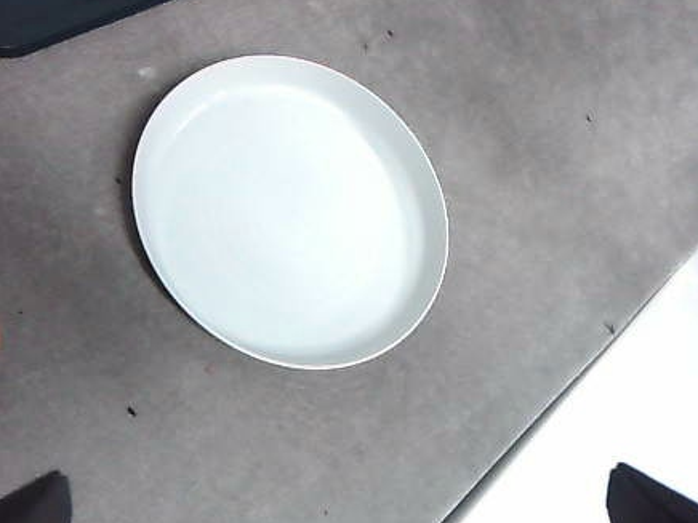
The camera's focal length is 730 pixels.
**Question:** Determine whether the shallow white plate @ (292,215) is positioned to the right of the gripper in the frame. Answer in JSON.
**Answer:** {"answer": false}

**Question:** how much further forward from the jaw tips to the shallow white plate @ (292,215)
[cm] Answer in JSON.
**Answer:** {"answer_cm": 30.9}

